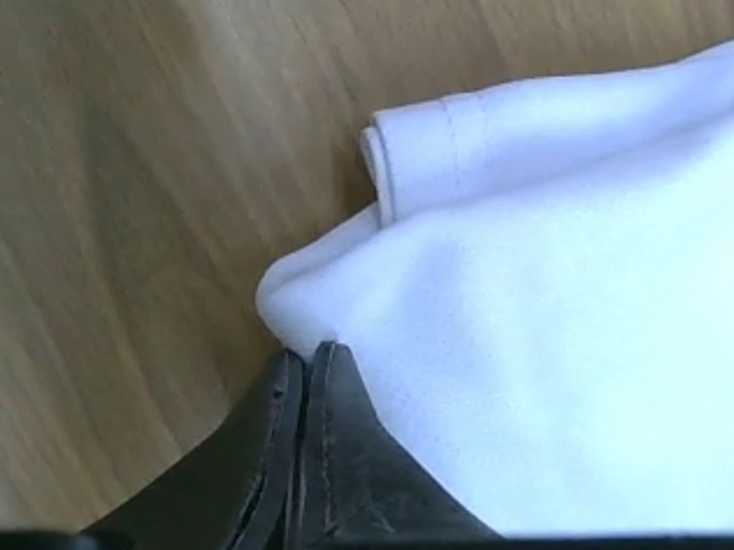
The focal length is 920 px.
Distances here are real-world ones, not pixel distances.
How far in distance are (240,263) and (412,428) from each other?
1.94 inches

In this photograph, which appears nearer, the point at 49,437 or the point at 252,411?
the point at 252,411

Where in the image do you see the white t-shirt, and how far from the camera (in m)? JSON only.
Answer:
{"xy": [711, 288], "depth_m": 0.172}

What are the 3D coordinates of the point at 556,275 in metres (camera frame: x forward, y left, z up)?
(0.161, -0.033, 0.000)

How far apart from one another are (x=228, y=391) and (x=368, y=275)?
49 mm

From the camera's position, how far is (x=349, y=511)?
0.082 m

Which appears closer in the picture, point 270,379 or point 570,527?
point 270,379

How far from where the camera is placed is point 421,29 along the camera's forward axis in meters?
0.183

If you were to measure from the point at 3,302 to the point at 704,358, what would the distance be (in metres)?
0.133

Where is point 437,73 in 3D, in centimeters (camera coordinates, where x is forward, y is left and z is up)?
(18.6, -1.4, 4.1)

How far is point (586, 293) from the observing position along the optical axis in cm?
16.3

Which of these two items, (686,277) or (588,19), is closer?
(686,277)

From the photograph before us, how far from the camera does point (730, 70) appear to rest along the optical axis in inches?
7.16

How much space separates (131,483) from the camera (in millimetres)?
183

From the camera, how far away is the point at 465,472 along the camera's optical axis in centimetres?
16.4

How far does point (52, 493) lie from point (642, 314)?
0.385ft

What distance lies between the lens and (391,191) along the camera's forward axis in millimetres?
165

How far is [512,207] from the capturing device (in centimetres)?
15.9
